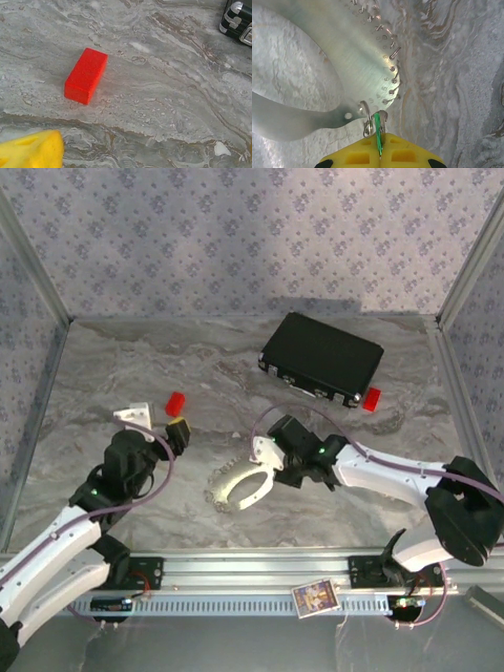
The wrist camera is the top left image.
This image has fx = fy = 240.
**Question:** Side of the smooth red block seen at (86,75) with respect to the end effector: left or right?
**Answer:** Left, that's it.

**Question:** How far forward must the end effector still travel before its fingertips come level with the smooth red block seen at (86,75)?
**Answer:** Roughly 16.6 cm.

